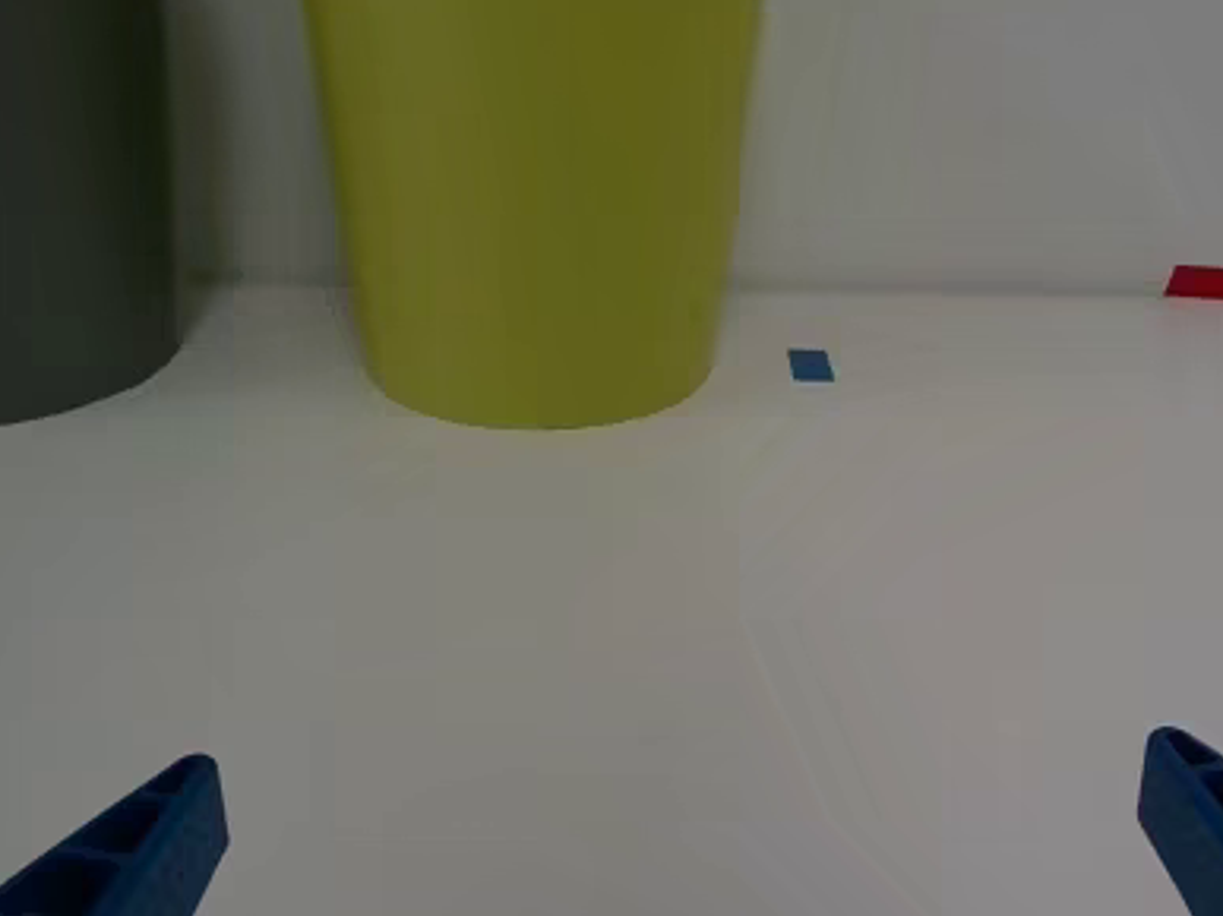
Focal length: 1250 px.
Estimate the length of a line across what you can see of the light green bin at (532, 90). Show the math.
True size ~ 16.3 cm
Edges: (327, 115), (744, 115)
Size in the image = 744 - 327 = 417 px
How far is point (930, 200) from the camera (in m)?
0.667
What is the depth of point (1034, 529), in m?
0.450
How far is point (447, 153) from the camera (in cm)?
45.3
